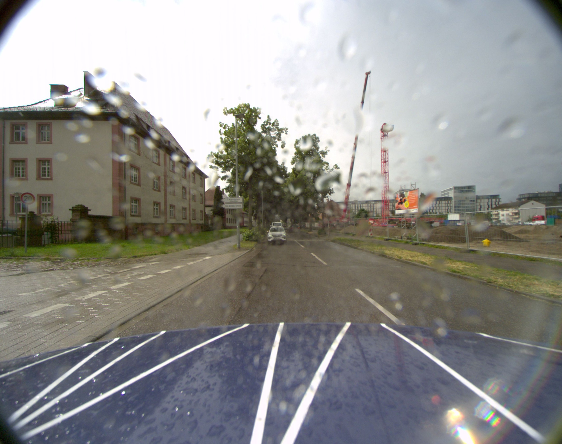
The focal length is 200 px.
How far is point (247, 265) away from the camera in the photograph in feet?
26.9

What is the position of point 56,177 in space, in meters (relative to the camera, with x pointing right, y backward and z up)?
(-20.68, -18.09, 4.31)

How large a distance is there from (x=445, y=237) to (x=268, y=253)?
4000cm

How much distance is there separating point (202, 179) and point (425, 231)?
4920 cm

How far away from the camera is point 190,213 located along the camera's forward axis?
1334 inches

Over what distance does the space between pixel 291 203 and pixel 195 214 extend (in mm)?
27535

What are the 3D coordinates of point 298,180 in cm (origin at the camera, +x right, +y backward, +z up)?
(224, -2730, 608)

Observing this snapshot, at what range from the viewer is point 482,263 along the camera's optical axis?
7.68 meters

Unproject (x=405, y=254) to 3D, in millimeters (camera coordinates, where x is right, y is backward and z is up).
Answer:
(6134, -9830, -1515)

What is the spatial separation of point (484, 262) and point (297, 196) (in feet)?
92.3

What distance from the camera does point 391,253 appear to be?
34.0 feet

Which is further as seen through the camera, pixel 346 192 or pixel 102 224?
pixel 346 192

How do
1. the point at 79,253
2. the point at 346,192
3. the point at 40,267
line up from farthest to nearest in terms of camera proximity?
the point at 346,192 → the point at 79,253 → the point at 40,267

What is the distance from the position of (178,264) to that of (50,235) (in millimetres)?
11825

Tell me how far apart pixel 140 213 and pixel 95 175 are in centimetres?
492

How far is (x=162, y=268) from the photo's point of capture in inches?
308

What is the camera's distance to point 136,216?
20.6m

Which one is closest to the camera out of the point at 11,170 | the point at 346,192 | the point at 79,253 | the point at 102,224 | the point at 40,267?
the point at 40,267

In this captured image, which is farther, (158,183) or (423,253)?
(158,183)

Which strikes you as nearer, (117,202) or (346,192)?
(117,202)

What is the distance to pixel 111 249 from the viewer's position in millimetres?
12030

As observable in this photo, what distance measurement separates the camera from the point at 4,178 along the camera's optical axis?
17.9 meters

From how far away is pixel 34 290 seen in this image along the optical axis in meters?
5.17
